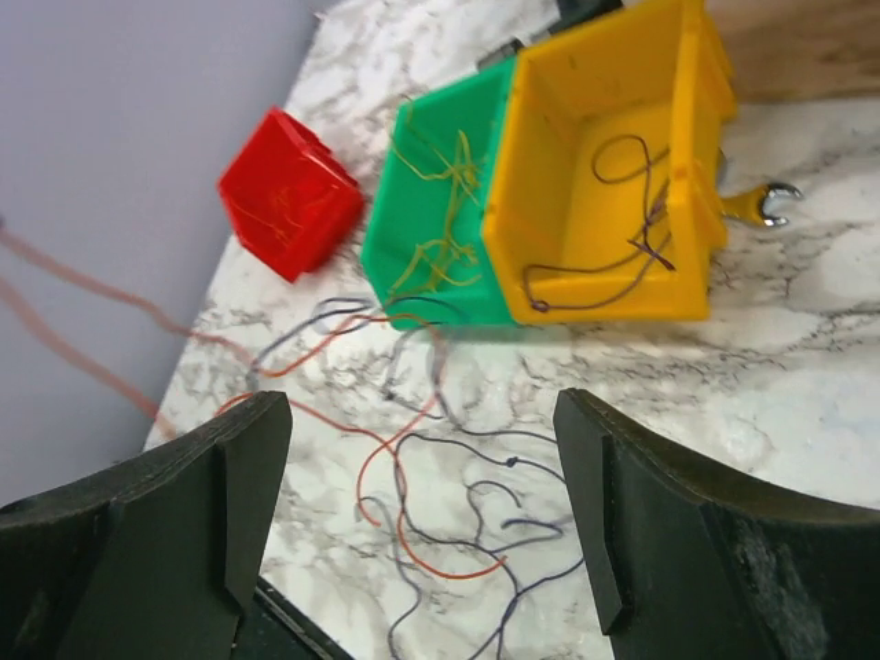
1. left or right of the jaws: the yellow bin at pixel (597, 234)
right
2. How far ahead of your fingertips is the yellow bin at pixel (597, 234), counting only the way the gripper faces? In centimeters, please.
approx. 20.5 centimeters
